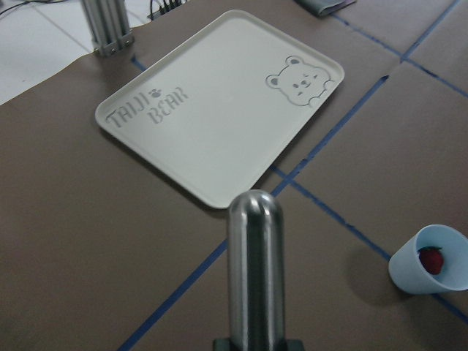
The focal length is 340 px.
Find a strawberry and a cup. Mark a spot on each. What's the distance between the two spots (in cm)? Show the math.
Strawberry: pixel (431, 259), depth ≈ 43.0 cm
Cup: pixel (408, 274), depth ≈ 41.0 cm
Gap in the image plane ≈ 4.2 cm
Depth gap = 43.0 - 41.0 = 2.0 cm
Distance = √(gap in the image plane² + depth gap²) = √(4.2² + 2.0²) = 4.7 cm
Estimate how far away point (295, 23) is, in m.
0.688
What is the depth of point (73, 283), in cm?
40.7
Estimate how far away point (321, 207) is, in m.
0.491
